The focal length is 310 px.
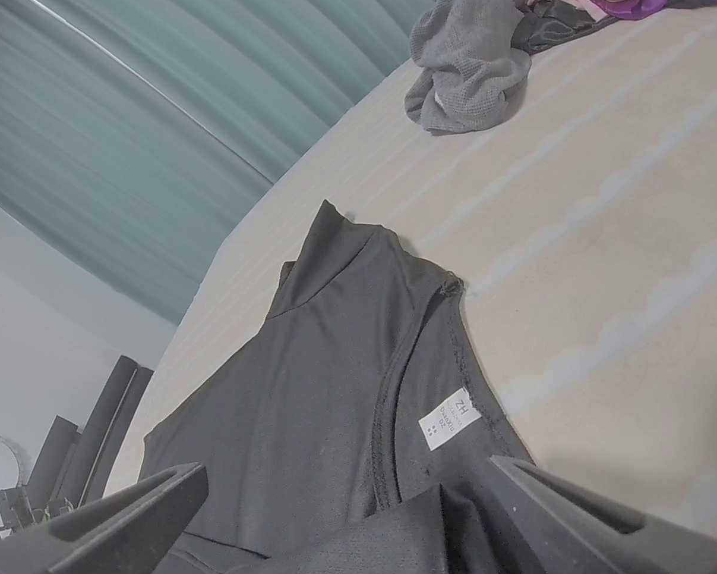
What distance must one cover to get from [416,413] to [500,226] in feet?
0.45

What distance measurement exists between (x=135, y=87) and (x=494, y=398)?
78.80 inches

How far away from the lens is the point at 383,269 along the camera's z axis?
10.09 inches

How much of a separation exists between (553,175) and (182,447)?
0.51 metres

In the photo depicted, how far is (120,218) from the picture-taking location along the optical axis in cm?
175.9

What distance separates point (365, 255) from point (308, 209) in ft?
1.12

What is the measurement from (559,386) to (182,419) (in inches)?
19.39

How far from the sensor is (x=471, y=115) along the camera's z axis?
0.28 meters

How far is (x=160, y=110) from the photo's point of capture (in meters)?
1.34

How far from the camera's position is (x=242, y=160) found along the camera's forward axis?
1568 millimetres

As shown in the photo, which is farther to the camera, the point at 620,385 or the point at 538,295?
the point at 538,295

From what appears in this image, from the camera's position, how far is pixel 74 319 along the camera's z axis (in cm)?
176.6

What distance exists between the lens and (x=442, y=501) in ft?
0.37

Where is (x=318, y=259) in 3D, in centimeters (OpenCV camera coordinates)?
(-4.6, -3.3, 35.6)

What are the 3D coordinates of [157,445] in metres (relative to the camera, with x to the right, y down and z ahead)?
(-0.346, 0.269, 0.424)

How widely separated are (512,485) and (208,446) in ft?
1.12

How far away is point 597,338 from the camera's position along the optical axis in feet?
0.40

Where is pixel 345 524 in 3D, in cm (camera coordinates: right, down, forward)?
(-0.6, 12.8, 13.9)

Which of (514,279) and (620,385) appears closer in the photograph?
(620,385)

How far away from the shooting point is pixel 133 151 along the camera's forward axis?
147.8cm

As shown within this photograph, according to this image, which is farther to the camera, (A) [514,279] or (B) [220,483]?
(B) [220,483]

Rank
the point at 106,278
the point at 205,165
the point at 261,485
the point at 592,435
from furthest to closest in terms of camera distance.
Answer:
the point at 106,278
the point at 205,165
the point at 261,485
the point at 592,435

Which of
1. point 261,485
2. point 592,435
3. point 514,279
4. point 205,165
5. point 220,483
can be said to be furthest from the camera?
point 205,165
